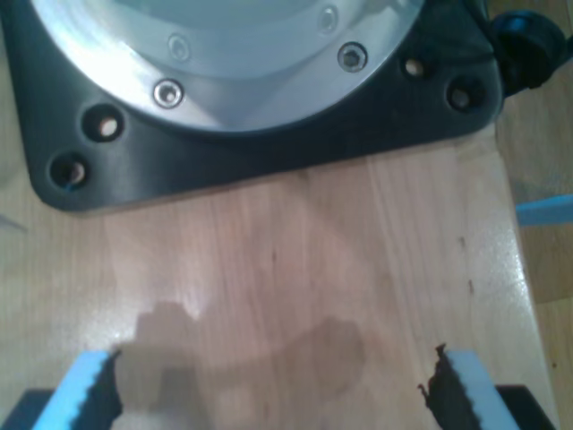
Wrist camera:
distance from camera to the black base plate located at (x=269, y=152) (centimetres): 15.5
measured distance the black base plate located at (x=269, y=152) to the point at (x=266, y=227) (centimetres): 2.7
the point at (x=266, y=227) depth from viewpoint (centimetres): 17.1
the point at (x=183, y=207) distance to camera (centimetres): 17.0
